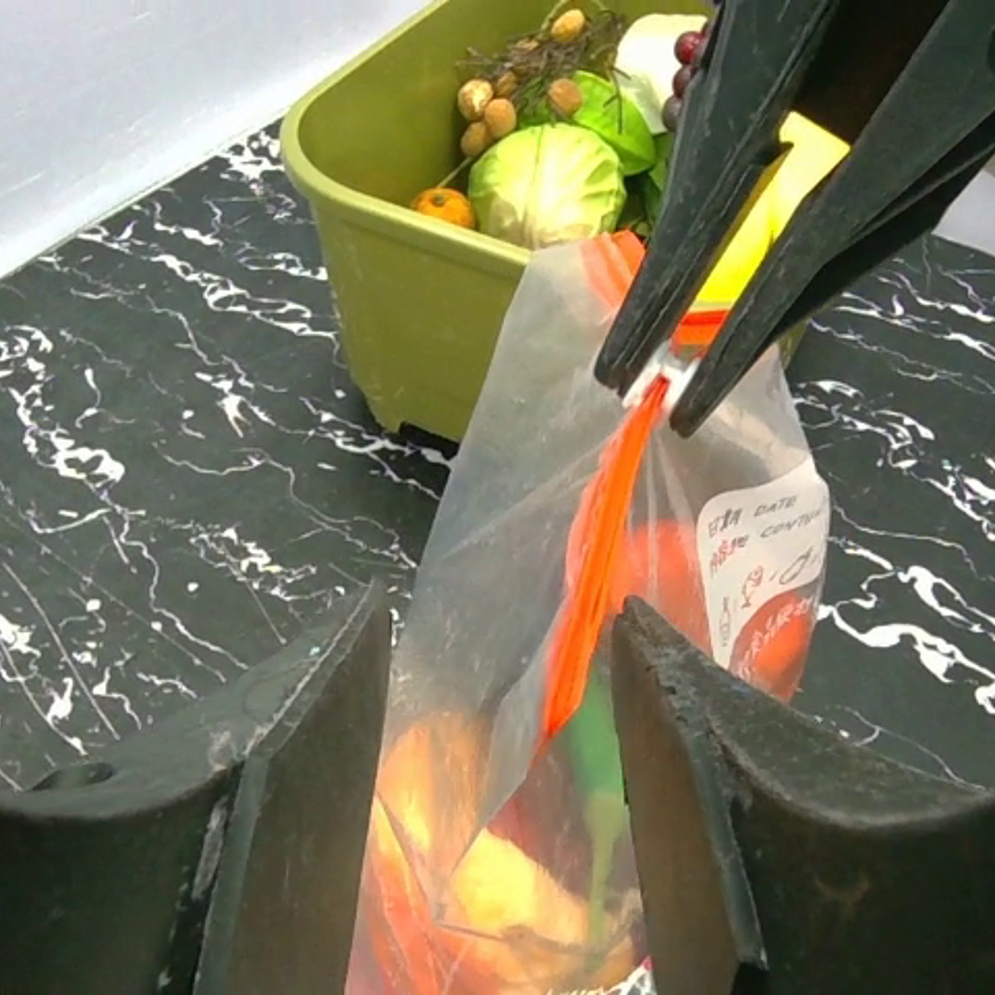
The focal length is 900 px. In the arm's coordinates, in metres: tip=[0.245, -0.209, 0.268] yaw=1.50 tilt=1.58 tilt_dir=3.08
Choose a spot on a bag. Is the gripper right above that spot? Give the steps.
Bag: at (600, 513)
Where the gripper would land: (453, 986)
Gap right in the image: about 0.018 m
Gap up in the image: about 0.021 m
Image right, in the arm's axes = (cos(yaw), sin(yaw)) = (cos(1.50), sin(1.50)) = (0.071, 0.997)
Image up, in the arm's axes = (-sin(yaw), cos(yaw)) = (-0.997, 0.071)
Move = gap right * image right + gap up * image up = 0.018 * (0.071, 0.997) + 0.021 * (-0.997, 0.071) = (-0.020, 0.019) m
Target = tip + move = (0.245, -0.209) + (-0.020, 0.019) = (0.225, -0.190) m
Distance to move = sqrt((-0.020)^2 + 0.019^2) = 0.028 m
Lined up (within 0.02 m)? 0.028 >= 0.02, so no
